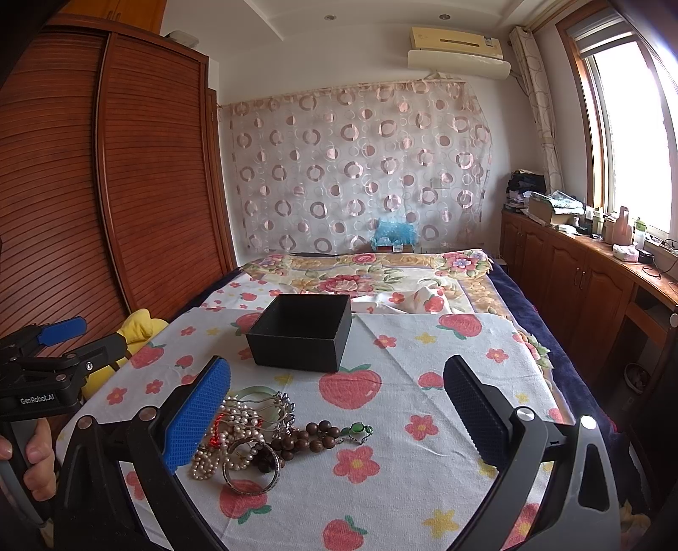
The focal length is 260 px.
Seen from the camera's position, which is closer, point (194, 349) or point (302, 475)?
point (302, 475)

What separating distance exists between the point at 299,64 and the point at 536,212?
7.416ft

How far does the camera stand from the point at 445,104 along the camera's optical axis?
161.2cm

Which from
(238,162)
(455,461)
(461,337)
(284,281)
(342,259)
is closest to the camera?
(455,461)

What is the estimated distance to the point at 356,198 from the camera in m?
2.100

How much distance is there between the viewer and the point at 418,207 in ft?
6.715

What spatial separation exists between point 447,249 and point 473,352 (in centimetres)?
194.2

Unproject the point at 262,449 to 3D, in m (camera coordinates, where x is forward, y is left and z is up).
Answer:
(0.218, 0.076, -0.165)

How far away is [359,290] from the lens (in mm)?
1200

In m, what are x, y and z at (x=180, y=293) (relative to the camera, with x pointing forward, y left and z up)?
(1.077, 0.742, -0.034)

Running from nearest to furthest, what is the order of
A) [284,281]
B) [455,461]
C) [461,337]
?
[455,461] < [461,337] < [284,281]

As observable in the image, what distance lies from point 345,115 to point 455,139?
3.035 ft

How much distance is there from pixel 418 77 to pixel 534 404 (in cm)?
235.0

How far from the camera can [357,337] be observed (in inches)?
16.27

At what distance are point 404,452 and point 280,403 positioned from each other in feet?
0.483

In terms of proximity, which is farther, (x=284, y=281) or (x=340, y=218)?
(x=340, y=218)

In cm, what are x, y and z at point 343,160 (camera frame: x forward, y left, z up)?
(197.4, -4.4, 103.8)

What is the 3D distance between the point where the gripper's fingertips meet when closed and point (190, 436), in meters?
0.081

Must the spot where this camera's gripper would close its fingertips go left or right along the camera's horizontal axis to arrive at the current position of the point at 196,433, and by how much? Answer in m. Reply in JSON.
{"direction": "left", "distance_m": 0.051}

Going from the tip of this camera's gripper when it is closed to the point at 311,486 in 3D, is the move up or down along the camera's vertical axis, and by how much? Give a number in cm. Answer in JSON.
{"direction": "down", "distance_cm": 15.1}

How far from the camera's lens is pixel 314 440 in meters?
0.228

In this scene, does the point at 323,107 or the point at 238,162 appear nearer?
the point at 323,107

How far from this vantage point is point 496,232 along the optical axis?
1.964 m

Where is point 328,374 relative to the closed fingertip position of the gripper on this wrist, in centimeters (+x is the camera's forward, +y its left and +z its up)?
(21.0, 1.3, -8.3)

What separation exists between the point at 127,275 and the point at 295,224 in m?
1.643

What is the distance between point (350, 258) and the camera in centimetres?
156.0

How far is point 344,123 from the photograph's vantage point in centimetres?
183.7
